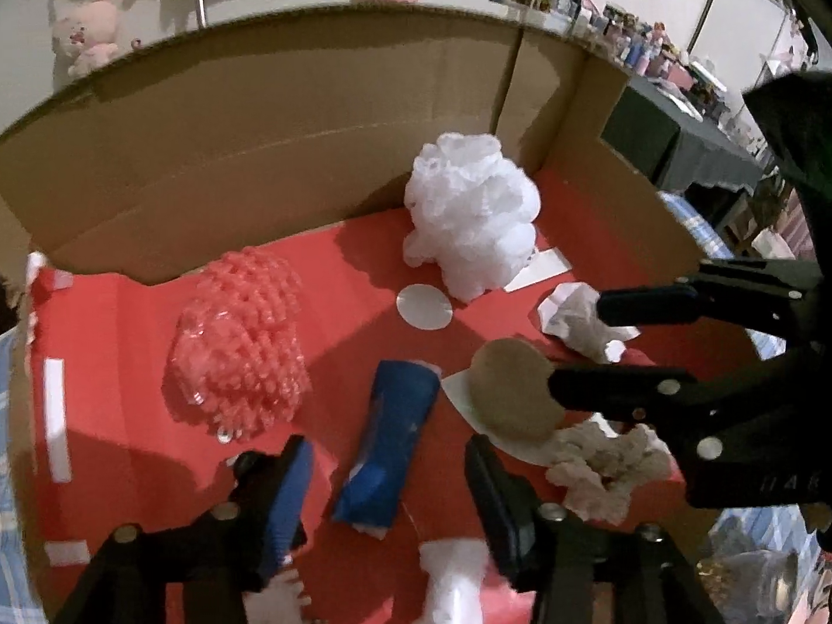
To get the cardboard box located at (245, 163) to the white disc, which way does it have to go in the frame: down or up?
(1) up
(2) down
(2) down

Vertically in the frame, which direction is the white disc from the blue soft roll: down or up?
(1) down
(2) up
(2) up

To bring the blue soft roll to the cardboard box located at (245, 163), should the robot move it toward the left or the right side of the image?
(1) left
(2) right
(1) left

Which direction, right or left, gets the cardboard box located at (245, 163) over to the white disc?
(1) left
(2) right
(2) right

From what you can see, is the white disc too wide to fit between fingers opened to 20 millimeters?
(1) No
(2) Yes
(2) Yes

